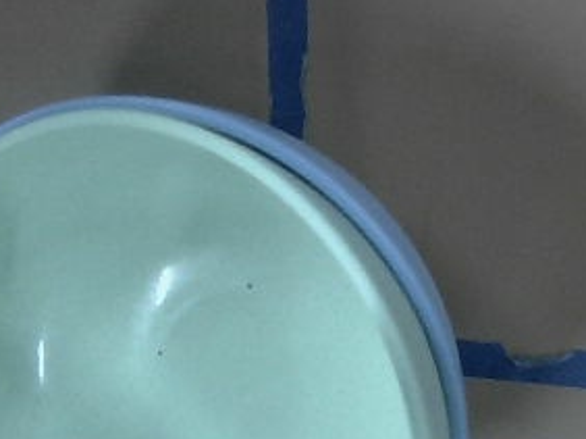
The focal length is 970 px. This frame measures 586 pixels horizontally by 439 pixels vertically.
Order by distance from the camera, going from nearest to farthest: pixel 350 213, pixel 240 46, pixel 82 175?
1. pixel 350 213
2. pixel 82 175
3. pixel 240 46

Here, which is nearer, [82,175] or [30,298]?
[82,175]

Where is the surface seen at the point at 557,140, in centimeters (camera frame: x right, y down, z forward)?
(6.0, -1.8, 21.8)

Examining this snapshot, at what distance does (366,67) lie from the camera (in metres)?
0.228

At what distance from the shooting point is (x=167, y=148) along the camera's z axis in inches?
8.19

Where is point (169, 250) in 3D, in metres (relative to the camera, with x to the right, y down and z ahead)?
(-0.030, 0.008, 0.237)

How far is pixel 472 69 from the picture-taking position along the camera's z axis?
220 mm

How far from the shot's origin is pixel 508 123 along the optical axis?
0.724 ft

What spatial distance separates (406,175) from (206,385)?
7.3 cm

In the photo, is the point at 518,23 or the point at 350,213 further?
the point at 518,23

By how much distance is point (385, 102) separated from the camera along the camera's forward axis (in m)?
0.229

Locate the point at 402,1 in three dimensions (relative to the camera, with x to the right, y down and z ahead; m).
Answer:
(0.025, -0.050, 0.222)

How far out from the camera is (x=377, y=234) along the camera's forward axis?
19.7 centimetres

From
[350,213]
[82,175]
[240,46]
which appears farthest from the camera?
[240,46]

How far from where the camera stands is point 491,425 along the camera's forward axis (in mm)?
240

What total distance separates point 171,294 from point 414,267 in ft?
0.212

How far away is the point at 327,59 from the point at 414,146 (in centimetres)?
2.9

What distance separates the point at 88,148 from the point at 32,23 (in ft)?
0.218

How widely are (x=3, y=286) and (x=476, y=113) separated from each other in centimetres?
11.8

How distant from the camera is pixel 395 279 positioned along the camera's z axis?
194 millimetres

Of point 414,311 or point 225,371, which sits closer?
point 414,311

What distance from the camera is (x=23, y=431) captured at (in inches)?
9.53

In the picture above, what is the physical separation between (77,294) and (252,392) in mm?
50
